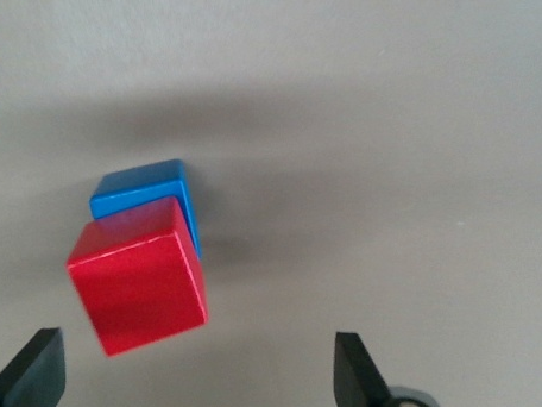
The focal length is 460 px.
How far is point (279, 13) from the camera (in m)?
0.268
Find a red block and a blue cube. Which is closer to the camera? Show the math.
Red block: pixel (133, 267), depth ≈ 19.2 cm
Blue cube: pixel (124, 189), depth ≈ 23.7 cm
Comparison: 19.2 < 23.7
Answer: red block
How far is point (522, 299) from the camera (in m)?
0.340
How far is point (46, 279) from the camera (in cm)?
29.1
